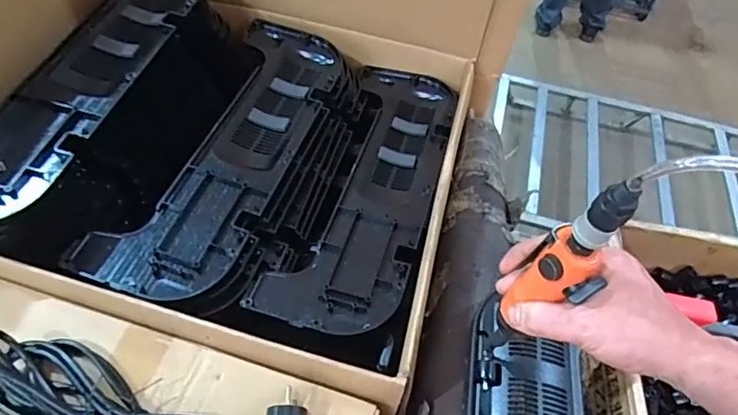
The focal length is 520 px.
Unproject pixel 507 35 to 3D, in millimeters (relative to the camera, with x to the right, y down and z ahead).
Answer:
(212, -263, 798)

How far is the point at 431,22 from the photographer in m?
0.799

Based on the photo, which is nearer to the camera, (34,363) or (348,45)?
(34,363)

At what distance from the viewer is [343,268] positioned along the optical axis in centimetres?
61.9

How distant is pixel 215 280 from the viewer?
0.562 meters

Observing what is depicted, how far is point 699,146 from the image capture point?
2171 mm

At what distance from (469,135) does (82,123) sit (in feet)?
1.800

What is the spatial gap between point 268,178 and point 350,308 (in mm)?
195

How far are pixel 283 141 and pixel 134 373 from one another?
1.112ft

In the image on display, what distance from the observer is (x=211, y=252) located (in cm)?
58.4

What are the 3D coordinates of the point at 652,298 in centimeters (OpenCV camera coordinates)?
(20.5, 6.5, 37.5)

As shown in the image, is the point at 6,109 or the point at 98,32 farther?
the point at 98,32

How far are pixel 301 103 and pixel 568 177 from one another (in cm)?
158.7

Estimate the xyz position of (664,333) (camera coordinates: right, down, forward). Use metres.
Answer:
(0.206, 0.088, 0.362)

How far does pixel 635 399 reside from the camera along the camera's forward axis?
0.594 m

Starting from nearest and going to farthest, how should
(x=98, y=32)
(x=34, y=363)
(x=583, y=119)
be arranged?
1. (x=34, y=363)
2. (x=98, y=32)
3. (x=583, y=119)

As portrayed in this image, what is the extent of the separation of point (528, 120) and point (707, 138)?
734 mm

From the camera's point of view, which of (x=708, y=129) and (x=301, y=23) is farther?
(x=708, y=129)

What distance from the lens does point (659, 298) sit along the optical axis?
37.5cm

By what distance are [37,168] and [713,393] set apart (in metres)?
0.631

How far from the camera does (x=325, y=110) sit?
0.743m

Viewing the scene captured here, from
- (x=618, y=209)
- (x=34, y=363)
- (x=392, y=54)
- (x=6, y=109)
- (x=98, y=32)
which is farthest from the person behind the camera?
(x=392, y=54)

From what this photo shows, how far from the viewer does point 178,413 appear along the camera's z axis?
47.9 centimetres
